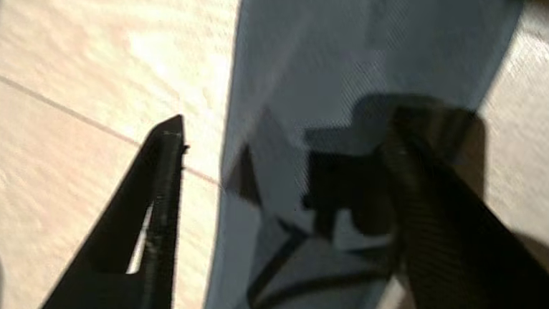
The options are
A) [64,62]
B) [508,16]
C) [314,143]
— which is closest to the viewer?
[508,16]

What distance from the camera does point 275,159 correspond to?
0.23 m

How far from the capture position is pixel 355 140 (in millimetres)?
210

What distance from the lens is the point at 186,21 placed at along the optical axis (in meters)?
0.23

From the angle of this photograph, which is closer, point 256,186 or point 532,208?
point 532,208

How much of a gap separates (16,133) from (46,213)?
52 millimetres

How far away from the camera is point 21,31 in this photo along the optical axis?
0.854 ft

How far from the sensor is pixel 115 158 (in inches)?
10.17

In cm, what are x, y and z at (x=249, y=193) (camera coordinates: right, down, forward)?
(-1.3, 2.0, 23.5)

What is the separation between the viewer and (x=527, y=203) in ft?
0.65

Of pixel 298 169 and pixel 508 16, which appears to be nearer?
pixel 508 16

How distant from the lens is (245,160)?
9.13 inches

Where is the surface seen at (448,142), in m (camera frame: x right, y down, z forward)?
(0.074, -0.005, 0.200)

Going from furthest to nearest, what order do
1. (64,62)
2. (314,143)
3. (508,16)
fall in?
(64,62) → (314,143) → (508,16)

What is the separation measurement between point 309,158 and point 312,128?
1.4 cm

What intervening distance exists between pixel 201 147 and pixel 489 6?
0.14 m

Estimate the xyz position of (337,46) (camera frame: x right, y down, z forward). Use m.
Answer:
(0.028, -0.048, 0.206)

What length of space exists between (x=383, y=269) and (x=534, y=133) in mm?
87

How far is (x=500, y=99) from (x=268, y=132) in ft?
0.33

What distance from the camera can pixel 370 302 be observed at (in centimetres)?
22.6

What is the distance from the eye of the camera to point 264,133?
0.740ft

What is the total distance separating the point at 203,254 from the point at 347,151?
3.93 inches
